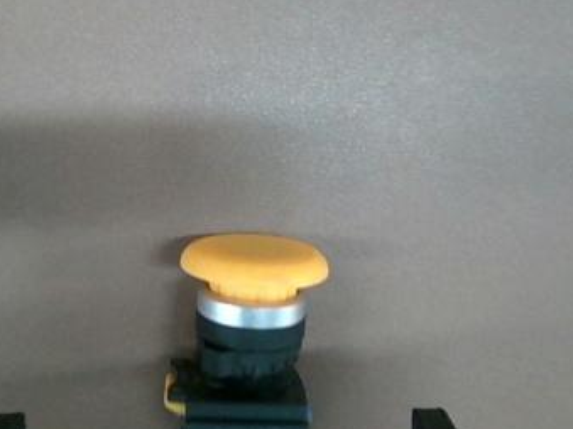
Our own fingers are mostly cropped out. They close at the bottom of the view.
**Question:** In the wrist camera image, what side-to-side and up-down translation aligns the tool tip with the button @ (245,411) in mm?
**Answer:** Right by 7mm / up by 5mm

